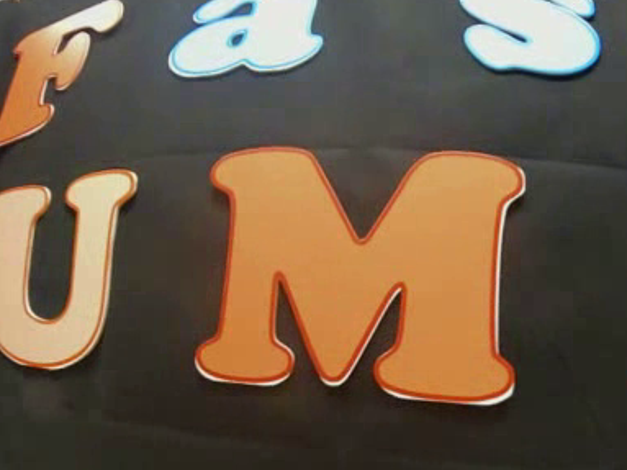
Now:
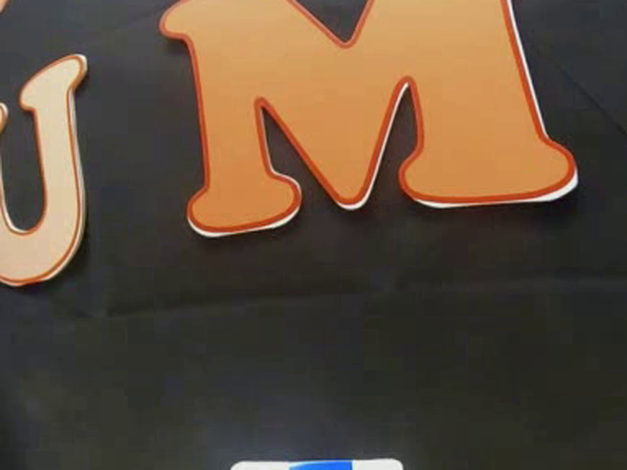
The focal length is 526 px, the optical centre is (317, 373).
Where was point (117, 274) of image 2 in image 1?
[119, 384]
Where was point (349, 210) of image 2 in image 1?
[329, 385]
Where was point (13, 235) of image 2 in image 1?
[29, 318]
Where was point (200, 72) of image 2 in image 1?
[235, 232]
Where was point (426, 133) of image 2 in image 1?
[404, 334]
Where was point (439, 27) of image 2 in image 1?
[438, 242]
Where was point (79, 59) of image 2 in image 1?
[131, 177]
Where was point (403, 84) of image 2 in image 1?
[396, 288]
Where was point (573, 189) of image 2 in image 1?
[508, 397]
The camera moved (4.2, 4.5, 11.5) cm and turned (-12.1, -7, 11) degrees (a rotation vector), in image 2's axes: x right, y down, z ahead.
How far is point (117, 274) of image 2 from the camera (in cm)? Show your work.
In image 1: (119, 384)
Lens distortion: too large to triangulate
Estimated depth: about 54.5 cm
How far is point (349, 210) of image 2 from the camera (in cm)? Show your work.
In image 1: (329, 385)
Lens distortion: too large to triangulate
Estimated depth: about 43.6 cm
